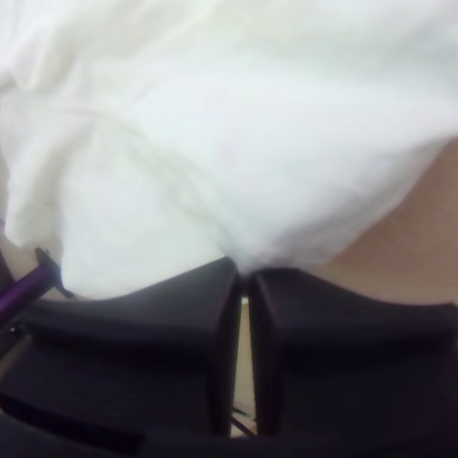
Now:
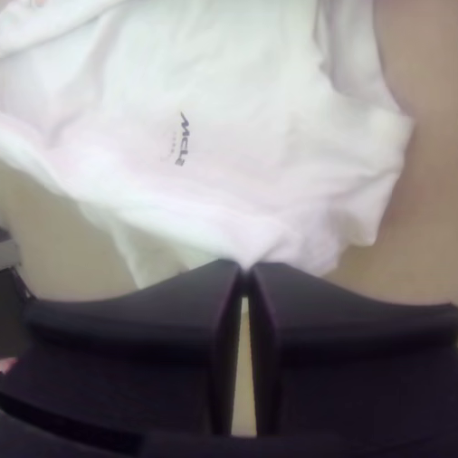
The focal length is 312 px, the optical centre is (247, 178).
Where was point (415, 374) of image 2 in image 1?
on the gripper
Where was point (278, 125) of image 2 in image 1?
out of view
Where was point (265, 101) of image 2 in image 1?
out of view
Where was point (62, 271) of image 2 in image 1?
out of view
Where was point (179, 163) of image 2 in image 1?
out of view
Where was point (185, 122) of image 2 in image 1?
out of view
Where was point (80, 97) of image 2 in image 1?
out of view
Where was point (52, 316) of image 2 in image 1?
on the gripper
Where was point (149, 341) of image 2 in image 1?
on the gripper
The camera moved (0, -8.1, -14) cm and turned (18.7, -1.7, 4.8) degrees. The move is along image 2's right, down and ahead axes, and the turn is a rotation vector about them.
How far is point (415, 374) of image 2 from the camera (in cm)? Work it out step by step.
In image 1: it moves with the camera, so can't triangulate
Estimated depth ≈ 3.3 cm
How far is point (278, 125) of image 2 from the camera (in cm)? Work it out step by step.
In image 1: out of view, so can't triangulate
Estimated depth ≈ 19.9 cm
